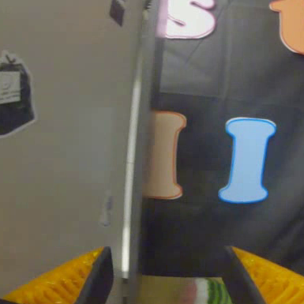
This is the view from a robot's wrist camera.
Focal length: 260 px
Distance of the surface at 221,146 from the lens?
67.6 cm

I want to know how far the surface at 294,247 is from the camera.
63.9 cm

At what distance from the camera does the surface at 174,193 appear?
71.3 cm

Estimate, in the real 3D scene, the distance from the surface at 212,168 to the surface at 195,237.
24.7 cm

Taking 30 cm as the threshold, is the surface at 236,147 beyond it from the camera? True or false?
true

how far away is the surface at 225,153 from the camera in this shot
67.5 cm

